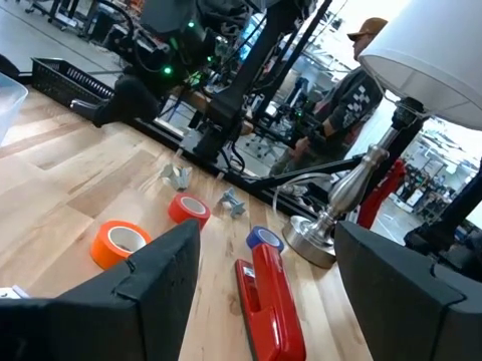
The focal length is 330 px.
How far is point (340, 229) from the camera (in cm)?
10.1
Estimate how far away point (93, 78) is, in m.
0.70
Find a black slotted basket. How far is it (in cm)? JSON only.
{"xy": [59, 79], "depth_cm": 60.3}
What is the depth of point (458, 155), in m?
4.12
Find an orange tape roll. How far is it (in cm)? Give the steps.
Location: (122, 237)
Opposite edges: (91, 257), (137, 225)
Apparent span = √((137 - 91)² + (257 - 225)²) = 56 px
True span ≈ 6.0 cm
Depth = focal length · true span / apparent span = 330 · 6.0 / 56 = 35.4 cm
